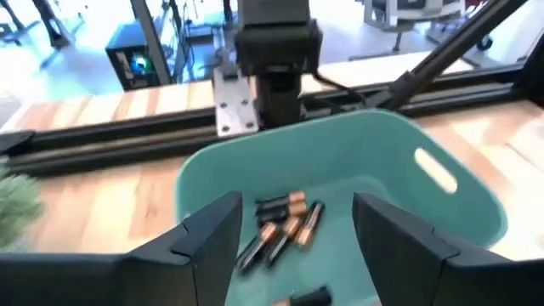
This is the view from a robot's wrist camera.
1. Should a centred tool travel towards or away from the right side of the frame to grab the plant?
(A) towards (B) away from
(B) away from
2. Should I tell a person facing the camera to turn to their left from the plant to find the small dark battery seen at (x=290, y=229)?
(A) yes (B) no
(A) yes
